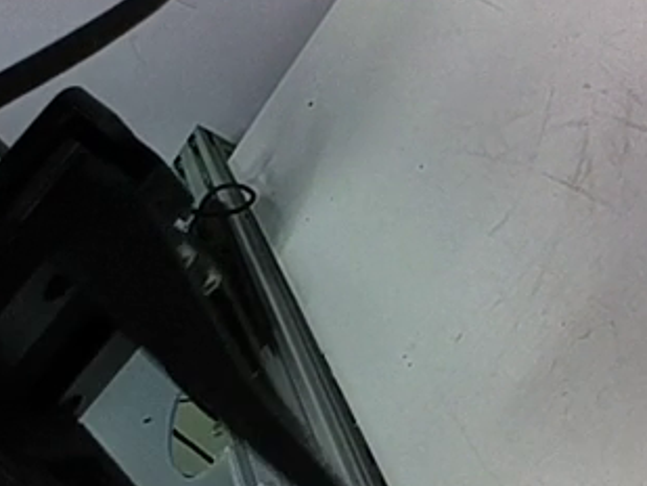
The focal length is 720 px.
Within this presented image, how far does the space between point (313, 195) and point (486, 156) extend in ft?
0.577

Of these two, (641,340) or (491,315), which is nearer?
(641,340)

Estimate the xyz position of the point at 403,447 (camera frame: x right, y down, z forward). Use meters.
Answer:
(0.044, 0.110, 0.381)

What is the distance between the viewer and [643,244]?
311 millimetres

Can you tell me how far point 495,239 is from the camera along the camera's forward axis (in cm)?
38.8

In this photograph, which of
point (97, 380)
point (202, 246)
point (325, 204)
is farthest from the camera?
point (202, 246)

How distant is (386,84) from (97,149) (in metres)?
0.405

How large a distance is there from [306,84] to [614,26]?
319 mm

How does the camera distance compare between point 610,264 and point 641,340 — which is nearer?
point 641,340

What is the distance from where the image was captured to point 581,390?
0.308 metres

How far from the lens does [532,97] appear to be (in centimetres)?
40.6

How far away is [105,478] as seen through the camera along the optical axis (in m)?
0.169

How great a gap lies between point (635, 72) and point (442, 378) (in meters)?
0.192

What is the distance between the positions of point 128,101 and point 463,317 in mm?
430

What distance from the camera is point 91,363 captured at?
176 millimetres

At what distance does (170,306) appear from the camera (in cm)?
14.3

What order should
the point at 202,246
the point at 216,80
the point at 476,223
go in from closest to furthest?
the point at 476,223 < the point at 202,246 < the point at 216,80

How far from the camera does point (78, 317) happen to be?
0.556 feet

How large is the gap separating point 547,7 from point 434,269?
0.179 metres

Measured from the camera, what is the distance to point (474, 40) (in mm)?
467

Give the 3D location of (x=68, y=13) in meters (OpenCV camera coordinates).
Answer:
(-0.225, -0.211, 0.602)

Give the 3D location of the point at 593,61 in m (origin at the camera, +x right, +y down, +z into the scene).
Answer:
(0.150, -0.101, 0.375)

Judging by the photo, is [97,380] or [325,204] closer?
[97,380]
